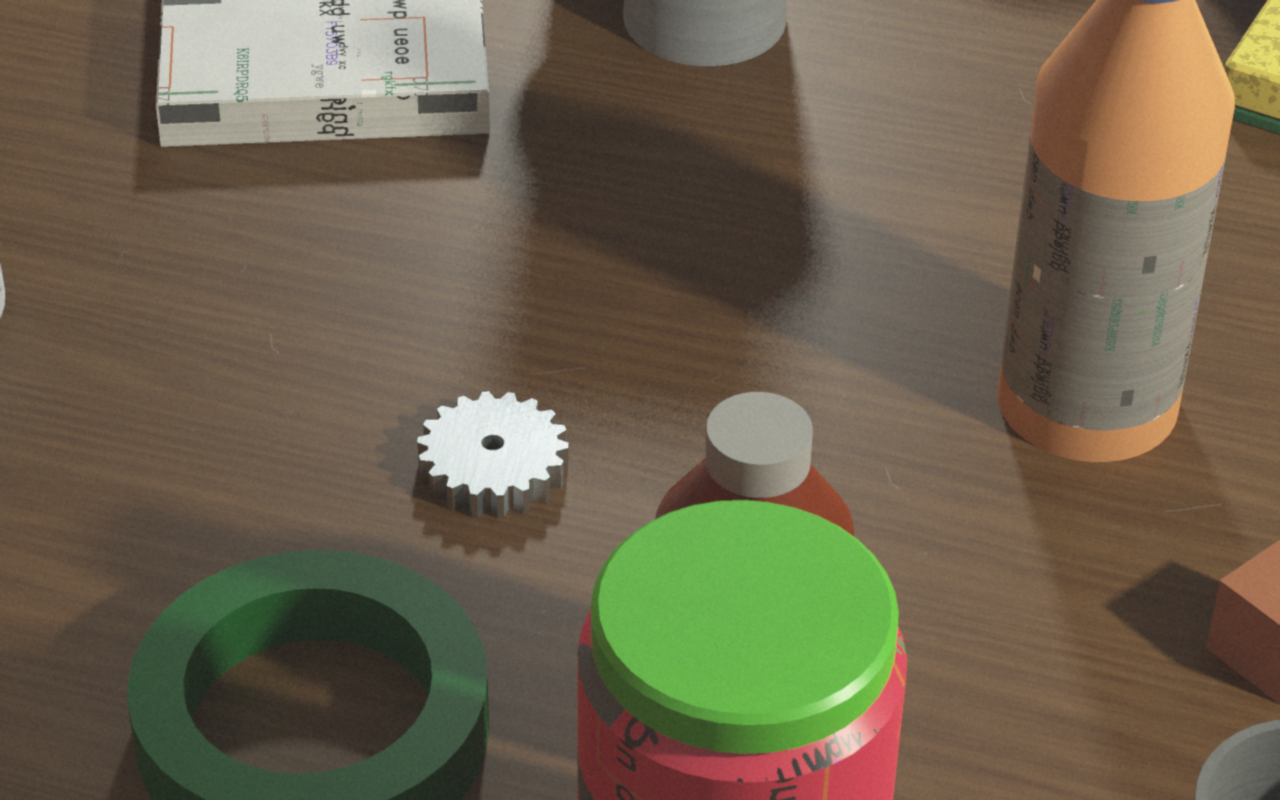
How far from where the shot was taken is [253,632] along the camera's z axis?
96.3 cm

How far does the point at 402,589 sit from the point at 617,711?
0.19m

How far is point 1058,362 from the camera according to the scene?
101.6cm

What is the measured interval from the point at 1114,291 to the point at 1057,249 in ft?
0.08

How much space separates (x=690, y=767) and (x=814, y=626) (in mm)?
49

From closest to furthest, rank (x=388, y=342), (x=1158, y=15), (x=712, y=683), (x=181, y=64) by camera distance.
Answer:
(x=712, y=683), (x=1158, y=15), (x=388, y=342), (x=181, y=64)

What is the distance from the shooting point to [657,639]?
0.78 meters

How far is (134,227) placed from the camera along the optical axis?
112.5 cm

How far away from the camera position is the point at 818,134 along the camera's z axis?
117.2cm

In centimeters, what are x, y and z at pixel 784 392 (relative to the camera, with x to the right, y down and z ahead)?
(5.1, -0.3, 106.4)

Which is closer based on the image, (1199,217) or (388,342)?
(1199,217)

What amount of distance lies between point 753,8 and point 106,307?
0.28m

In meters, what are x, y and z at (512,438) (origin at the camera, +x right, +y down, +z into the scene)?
(-0.043, 0.013, 1.029)

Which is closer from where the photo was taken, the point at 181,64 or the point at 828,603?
the point at 828,603

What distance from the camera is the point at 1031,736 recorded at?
0.95 meters

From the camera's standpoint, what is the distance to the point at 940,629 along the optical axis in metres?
0.98

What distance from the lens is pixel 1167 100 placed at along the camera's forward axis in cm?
94.5
